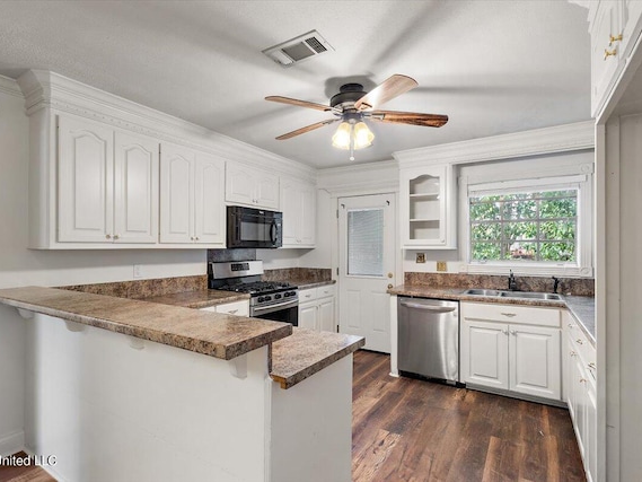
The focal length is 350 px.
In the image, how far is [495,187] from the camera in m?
3.66

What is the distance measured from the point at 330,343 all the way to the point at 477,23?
1.62 m

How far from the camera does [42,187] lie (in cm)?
221

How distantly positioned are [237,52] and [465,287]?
10.3ft

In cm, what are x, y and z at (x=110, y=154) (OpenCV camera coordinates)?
(-150, -62, 250)

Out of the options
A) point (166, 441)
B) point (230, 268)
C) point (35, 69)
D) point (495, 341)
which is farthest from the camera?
point (230, 268)

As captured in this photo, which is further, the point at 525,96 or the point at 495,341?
the point at 495,341

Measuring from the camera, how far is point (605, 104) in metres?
1.39

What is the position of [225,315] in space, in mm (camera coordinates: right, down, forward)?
(-343, 267, 1260)

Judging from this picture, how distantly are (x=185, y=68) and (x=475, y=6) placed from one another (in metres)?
1.58

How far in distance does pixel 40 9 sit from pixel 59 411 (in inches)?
78.8

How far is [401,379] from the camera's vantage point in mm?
3494

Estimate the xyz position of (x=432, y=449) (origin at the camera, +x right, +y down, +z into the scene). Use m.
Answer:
(0.72, 1.36, 2.29)

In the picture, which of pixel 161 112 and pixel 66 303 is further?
pixel 161 112

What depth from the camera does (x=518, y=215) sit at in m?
3.61

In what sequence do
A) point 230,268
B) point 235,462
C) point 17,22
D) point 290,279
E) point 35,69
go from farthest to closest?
1. point 290,279
2. point 230,268
3. point 35,69
4. point 17,22
5. point 235,462

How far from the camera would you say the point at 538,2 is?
5.05 ft

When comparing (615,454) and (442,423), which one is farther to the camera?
(442,423)

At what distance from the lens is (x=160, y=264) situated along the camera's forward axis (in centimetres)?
316

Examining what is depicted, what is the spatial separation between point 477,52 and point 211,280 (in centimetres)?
295

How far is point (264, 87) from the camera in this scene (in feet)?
7.63

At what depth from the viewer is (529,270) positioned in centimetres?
349

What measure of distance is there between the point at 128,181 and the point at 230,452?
216cm
